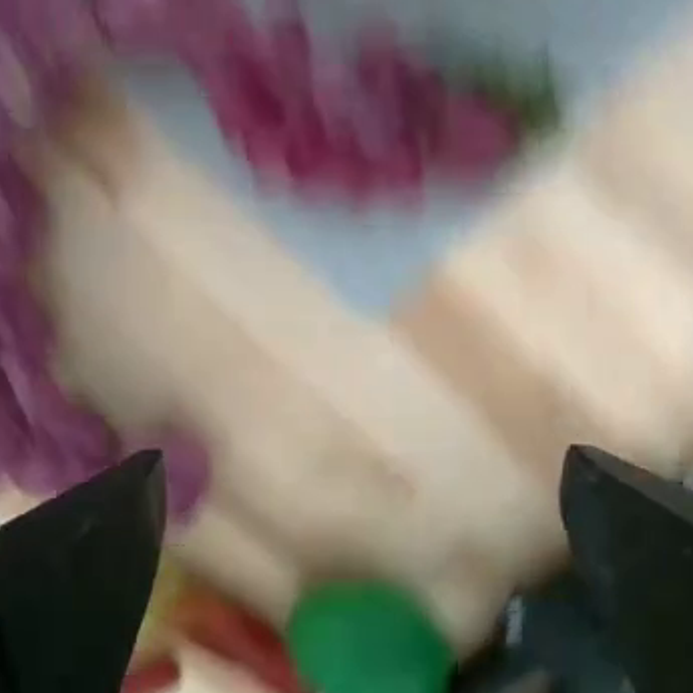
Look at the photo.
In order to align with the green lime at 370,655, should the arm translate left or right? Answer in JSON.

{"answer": "right"}

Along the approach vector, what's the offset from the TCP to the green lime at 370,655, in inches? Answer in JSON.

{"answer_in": 5.5}

